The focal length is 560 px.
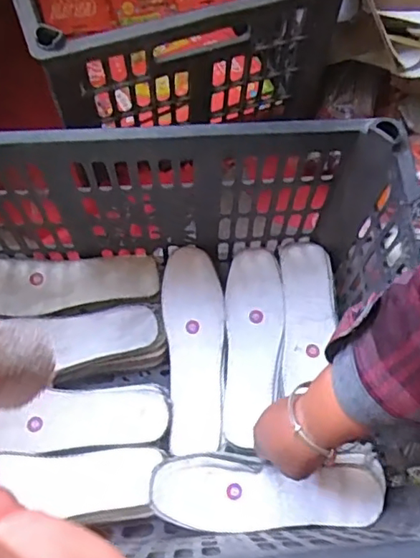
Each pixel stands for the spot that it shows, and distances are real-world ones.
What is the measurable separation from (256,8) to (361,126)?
0.178 metres

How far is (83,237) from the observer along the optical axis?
0.637 meters

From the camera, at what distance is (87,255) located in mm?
675

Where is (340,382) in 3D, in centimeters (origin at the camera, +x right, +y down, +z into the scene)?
(9.3, 7.3, 39.7)

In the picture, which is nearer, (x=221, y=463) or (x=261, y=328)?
(x=221, y=463)

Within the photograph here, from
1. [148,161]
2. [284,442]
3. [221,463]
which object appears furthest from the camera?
[221,463]

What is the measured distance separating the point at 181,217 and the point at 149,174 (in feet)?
0.279

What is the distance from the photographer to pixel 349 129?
48.5cm

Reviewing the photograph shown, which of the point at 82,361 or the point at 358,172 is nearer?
the point at 358,172

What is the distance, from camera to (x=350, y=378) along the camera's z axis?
388 millimetres

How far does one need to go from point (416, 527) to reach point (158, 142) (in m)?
0.369

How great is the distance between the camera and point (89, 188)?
1.802 ft

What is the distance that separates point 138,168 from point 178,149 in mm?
47

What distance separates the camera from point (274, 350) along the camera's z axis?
645 mm

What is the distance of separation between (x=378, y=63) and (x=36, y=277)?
49.4 cm

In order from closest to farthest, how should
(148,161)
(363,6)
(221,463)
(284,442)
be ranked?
(284,442) < (148,161) < (221,463) < (363,6)

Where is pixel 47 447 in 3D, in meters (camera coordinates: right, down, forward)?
(-0.167, 0.173, 0.595)

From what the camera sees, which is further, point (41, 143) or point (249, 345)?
point (249, 345)

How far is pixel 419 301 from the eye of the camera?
330 mm

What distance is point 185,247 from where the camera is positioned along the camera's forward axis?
0.671 meters

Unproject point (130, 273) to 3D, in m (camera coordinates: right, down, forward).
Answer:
(-0.094, -0.007, 0.673)

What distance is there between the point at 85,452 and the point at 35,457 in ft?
0.163

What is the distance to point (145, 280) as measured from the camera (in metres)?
0.673
